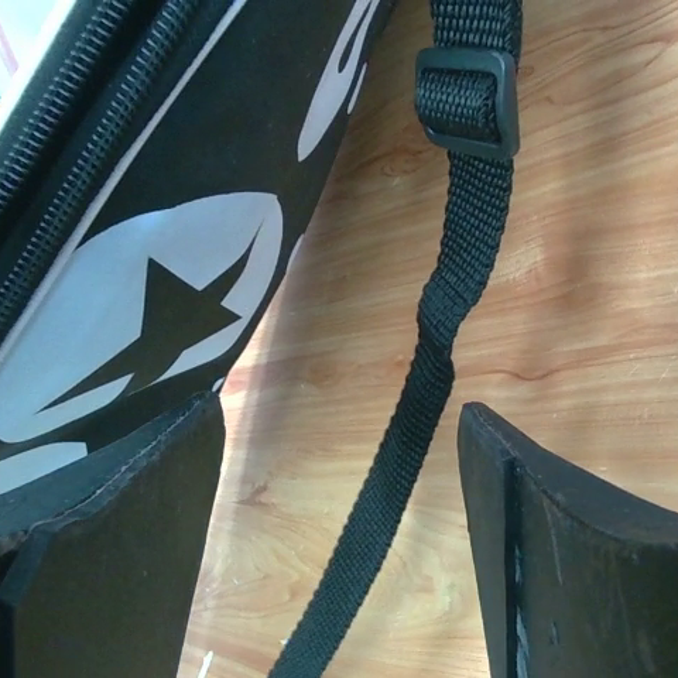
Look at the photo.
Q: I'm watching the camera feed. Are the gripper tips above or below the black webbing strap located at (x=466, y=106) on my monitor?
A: In the photo, the gripper tips are below the black webbing strap located at (x=466, y=106).
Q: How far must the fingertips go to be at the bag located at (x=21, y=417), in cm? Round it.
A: I estimate 8cm.
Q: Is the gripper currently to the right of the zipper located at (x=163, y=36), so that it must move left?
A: yes
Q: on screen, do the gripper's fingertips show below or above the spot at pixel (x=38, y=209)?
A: The gripper's fingertips appear below the spot at pixel (x=38, y=209) in the image.
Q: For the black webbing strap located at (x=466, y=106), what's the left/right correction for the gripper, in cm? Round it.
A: Roughly 3cm right.
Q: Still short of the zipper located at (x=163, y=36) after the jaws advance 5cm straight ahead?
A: no
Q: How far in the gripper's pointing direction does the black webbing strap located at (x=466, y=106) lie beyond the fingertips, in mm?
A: 33mm in the pointing direction.
